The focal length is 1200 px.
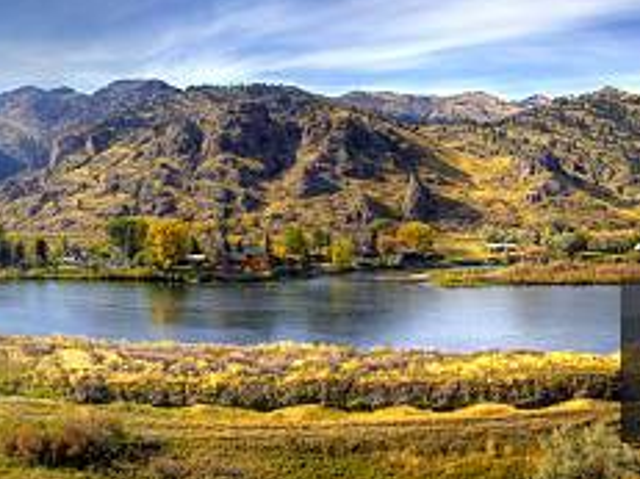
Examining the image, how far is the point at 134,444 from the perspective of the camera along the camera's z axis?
4125 cm

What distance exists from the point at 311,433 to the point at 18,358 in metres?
42.2

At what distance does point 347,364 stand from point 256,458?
37200 millimetres

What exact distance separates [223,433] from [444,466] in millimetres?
13005

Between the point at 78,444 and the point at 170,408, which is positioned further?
the point at 170,408

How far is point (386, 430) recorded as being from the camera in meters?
46.1

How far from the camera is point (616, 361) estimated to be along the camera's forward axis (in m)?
75.3

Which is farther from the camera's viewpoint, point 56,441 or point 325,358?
point 325,358

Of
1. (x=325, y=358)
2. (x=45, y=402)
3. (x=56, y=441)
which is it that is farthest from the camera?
(x=325, y=358)

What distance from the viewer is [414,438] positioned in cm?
4208

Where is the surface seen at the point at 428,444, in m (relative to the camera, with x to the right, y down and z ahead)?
(3.70, 7.00, 40.65)

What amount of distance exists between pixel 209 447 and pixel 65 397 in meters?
28.9

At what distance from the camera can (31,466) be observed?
3730 cm

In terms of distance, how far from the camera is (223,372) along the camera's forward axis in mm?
76308

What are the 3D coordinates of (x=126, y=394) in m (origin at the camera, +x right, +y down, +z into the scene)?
(-11.08, 8.99, 71.15)

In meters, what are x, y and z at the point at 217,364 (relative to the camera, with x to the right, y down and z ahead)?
(-6.61, 8.19, 79.98)

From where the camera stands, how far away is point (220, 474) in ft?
124

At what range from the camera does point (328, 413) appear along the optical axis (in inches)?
2369

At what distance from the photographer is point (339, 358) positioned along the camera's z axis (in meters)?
80.4

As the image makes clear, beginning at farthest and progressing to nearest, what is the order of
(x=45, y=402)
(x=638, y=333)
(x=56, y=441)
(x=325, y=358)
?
1. (x=325, y=358)
2. (x=45, y=402)
3. (x=56, y=441)
4. (x=638, y=333)

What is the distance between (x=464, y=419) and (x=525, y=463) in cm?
1415

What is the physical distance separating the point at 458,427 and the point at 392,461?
27.1 feet

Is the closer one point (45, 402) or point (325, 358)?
point (45, 402)
